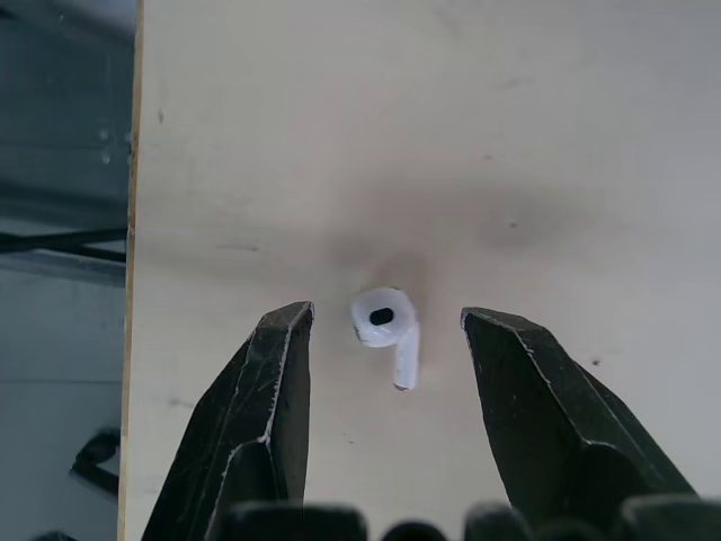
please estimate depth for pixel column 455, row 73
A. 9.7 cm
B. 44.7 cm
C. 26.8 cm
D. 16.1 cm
A
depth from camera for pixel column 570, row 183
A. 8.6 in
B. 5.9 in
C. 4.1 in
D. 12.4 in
C
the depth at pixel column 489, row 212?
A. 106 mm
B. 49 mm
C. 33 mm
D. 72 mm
A
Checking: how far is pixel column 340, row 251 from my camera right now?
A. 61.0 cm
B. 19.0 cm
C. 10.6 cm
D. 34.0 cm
C
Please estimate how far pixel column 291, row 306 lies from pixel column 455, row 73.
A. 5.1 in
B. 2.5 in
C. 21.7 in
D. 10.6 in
B
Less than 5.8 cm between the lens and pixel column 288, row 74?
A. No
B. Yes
A
